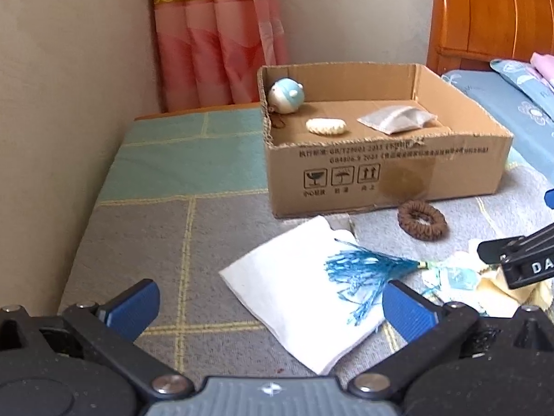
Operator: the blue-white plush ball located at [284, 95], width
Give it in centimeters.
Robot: I'd say 4.7 cm.
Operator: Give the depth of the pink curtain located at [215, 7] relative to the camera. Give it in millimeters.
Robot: Estimated at 700 mm.
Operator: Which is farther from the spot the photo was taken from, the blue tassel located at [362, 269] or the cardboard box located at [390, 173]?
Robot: The cardboard box, it's more distant.
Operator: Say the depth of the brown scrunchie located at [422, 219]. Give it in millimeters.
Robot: Around 311 mm.
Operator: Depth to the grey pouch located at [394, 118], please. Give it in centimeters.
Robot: Its depth is about 40.2 cm.
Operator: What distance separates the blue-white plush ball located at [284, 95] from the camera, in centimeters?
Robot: It's roughly 43.6 cm from the lens.
